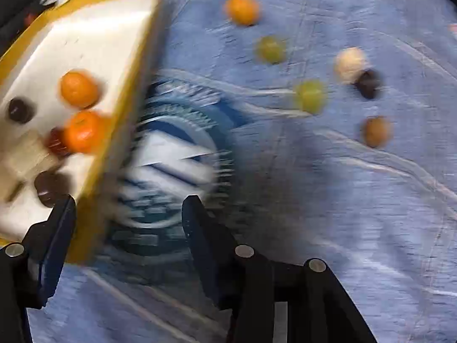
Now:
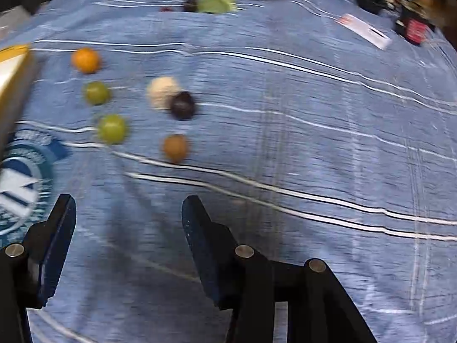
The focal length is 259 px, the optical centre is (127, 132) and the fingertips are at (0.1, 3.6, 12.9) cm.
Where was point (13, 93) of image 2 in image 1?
[152, 34]
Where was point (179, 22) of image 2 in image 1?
out of view
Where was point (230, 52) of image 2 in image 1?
[387, 35]
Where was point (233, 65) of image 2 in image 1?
[395, 49]
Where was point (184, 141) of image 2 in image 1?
[388, 125]
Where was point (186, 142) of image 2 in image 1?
[390, 126]
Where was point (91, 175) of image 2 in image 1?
[289, 152]
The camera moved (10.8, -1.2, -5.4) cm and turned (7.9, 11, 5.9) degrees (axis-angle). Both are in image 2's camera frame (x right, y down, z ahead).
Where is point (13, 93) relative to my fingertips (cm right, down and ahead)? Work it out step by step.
In image 1: (152, 34)
Lens distortion: too large to triangulate
Depth ≈ 28.3 cm
Right of the camera ≈ -13.5 cm
Down from the camera ≈ -4.7 cm
Offset = (right, down, depth) - fingertips = (-13.5, -4.7, 28.3) - (0.1, 3.6, 12.9) = (-13.6, -8.3, 15.4) cm
Would closing now pinch that exact spot? no
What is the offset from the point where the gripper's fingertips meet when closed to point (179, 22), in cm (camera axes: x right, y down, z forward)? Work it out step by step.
In image 1: out of view, so can't triangulate
Depth ≈ 31.1 cm
Right of the camera ≈ 6.8 cm
Down from the camera ≈ -14.4 cm
Offset = (right, down, depth) - fingertips = (6.8, -14.4, 31.1) - (0.1, 3.6, 12.9) = (6.7, -18.0, 18.2) cm
Would closing now pinch that exact spot? no
